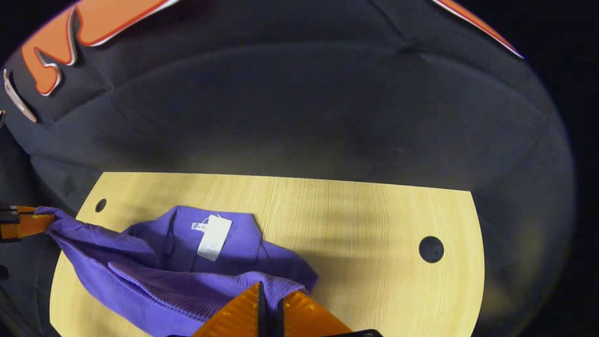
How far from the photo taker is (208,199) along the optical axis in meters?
0.402

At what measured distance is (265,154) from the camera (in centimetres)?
34.2

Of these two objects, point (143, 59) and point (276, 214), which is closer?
point (143, 59)

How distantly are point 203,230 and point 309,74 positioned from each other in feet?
1.085

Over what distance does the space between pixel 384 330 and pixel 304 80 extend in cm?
38.4

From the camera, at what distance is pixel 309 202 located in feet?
1.256

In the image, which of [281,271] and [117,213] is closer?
[281,271]

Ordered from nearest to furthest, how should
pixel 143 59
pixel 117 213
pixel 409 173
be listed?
pixel 143 59 → pixel 409 173 → pixel 117 213

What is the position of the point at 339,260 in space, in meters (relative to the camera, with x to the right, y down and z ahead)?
(0.068, 0.160, 0.299)

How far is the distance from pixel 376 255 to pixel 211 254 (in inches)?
10.93

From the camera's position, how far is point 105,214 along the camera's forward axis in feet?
1.259

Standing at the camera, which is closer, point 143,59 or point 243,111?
point 143,59

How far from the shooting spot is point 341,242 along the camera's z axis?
1.053ft

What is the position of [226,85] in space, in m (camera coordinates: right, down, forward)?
(-0.074, -0.105, 0.201)

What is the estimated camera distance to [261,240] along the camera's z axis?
0.322m

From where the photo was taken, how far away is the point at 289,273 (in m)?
0.279

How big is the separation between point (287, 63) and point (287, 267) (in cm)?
30.4

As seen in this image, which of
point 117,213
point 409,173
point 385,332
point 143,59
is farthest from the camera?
point 117,213

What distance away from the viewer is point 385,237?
321 millimetres

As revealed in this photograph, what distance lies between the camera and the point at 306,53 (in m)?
0.162

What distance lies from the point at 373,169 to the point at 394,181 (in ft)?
0.229

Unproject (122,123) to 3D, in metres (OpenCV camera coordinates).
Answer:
(-0.283, -0.102, 0.248)

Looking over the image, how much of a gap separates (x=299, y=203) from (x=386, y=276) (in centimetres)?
21.5
